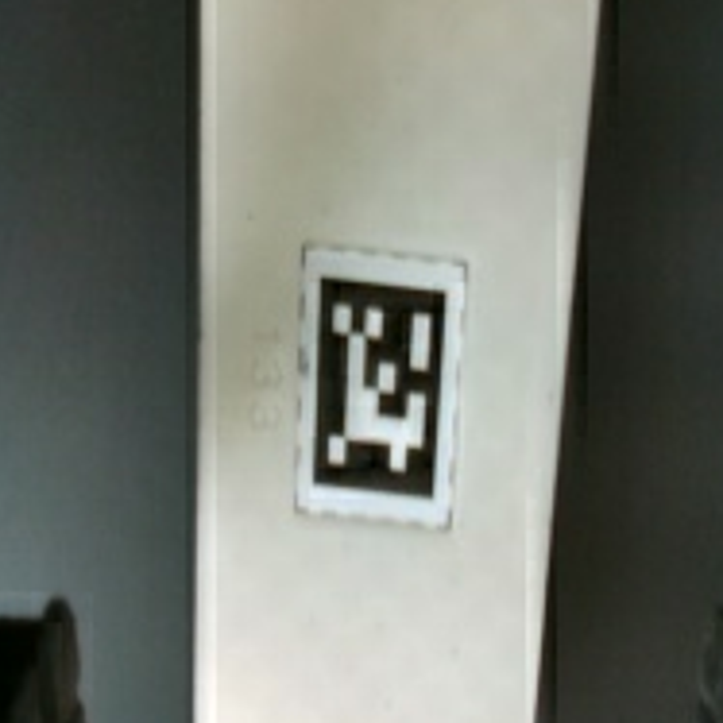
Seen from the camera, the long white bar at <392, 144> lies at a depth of 92 millimeters.
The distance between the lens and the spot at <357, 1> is 90 millimeters.
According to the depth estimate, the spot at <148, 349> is 128 millimeters from the camera.
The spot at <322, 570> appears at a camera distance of 101 millimeters.
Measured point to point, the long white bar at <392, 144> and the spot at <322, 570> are 41 millimeters apart.
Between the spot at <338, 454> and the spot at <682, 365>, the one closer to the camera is the spot at <338, 454>.
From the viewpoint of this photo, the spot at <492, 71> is 91 millimeters away.
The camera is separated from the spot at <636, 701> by 140 millimeters.
